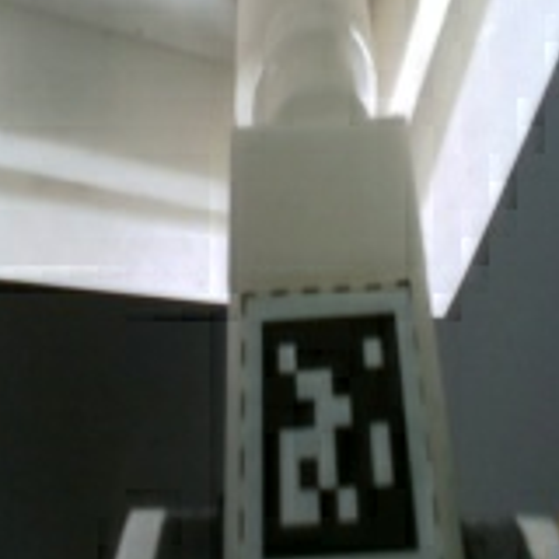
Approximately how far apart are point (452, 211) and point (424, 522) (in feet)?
0.272

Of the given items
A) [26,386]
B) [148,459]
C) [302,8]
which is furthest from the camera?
[148,459]

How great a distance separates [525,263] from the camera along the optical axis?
206 millimetres

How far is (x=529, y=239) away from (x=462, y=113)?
0.088 m

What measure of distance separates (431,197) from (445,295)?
0.028m

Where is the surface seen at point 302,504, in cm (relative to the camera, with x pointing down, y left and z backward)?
(1.6, -0.3, -7.2)

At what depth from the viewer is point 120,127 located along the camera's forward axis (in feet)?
0.453

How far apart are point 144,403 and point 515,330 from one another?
15.8cm

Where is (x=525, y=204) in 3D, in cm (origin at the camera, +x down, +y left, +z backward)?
(-1.5, -8.6, -19.0)

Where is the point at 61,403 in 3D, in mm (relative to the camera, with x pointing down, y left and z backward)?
(30, 93, -241)

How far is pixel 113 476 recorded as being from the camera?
0.274m

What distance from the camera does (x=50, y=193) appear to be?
13.9 centimetres

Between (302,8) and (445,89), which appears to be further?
(445,89)

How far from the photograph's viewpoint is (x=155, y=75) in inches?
5.74

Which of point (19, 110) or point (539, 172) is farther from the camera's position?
point (539, 172)

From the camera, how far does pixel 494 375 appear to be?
243 mm

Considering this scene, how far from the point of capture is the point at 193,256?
0.150 m

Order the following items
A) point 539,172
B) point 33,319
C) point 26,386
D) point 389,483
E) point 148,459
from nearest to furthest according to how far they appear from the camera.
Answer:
point 389,483 < point 539,172 < point 33,319 < point 26,386 < point 148,459

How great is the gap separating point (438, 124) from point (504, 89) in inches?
0.60

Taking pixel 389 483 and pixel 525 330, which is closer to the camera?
pixel 389 483

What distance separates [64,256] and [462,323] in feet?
0.498

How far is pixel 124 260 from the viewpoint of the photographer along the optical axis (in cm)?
14.9

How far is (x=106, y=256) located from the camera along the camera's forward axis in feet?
0.488
